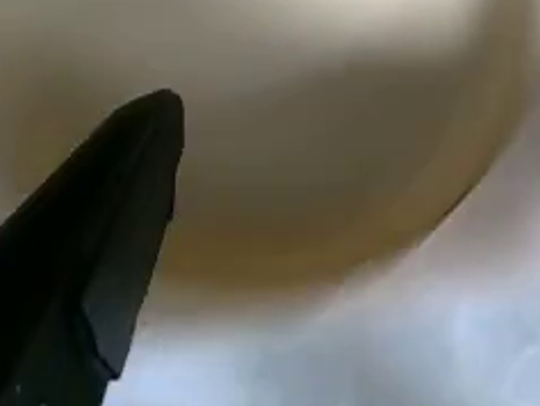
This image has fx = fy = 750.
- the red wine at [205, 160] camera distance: Not in this picture.
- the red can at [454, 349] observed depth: Not in this picture.
- camera depth of pixel [306, 169]: 206 millimeters.
